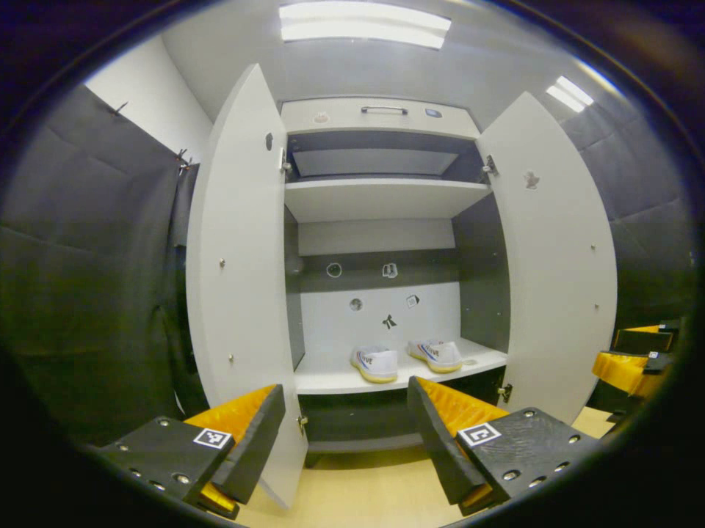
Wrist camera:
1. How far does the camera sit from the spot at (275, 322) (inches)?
Roughly 14.1 in from the viewpoint.
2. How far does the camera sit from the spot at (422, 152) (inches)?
Roughly 23.8 in from the viewpoint.
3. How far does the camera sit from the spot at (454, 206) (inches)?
Roughly 24.9 in from the viewpoint.
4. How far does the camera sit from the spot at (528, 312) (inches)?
Roughly 15.2 in from the viewpoint.
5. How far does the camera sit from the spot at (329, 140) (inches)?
Roughly 21.1 in from the viewpoint.
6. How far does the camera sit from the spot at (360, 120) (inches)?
Roughly 19.3 in from the viewpoint.
